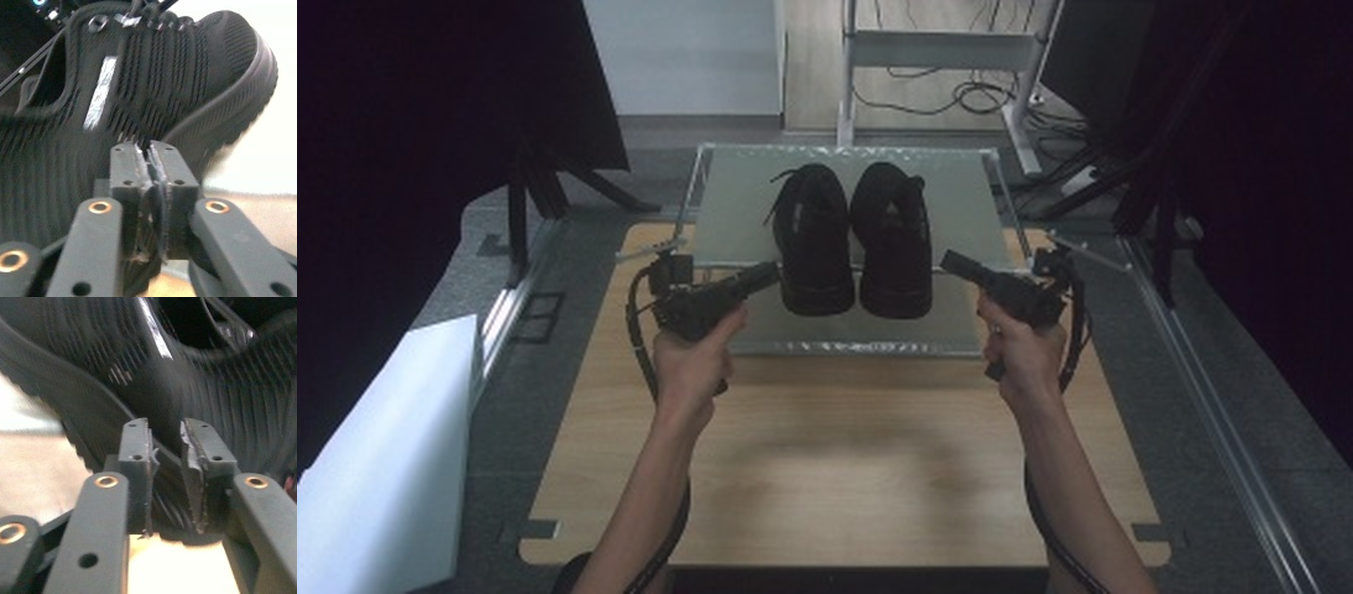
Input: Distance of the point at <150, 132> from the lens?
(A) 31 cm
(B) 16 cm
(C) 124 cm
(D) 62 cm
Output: B
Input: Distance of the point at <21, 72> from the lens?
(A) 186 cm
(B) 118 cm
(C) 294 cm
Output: B
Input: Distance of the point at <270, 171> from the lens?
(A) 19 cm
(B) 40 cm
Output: B
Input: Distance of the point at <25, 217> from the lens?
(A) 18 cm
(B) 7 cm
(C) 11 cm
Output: C
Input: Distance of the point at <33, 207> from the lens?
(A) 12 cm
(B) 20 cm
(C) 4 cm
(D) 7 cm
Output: A
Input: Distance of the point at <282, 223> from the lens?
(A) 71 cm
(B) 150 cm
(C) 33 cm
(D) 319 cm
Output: C
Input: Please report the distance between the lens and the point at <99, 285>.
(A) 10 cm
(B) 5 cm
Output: B
